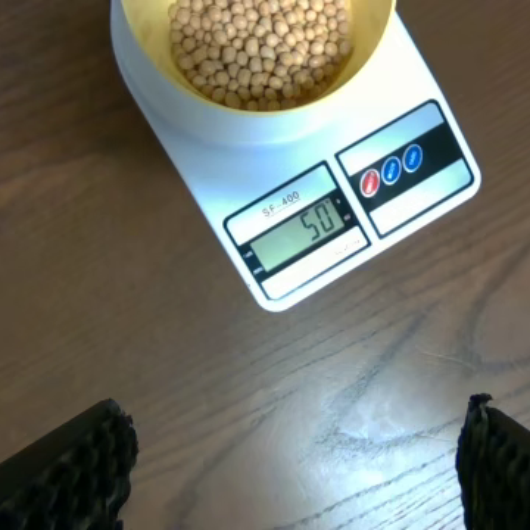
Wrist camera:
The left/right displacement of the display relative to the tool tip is 9 millimeters right.
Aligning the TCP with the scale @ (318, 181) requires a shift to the right.
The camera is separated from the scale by 268 millimeters.
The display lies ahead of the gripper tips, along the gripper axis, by 184 millimeters.
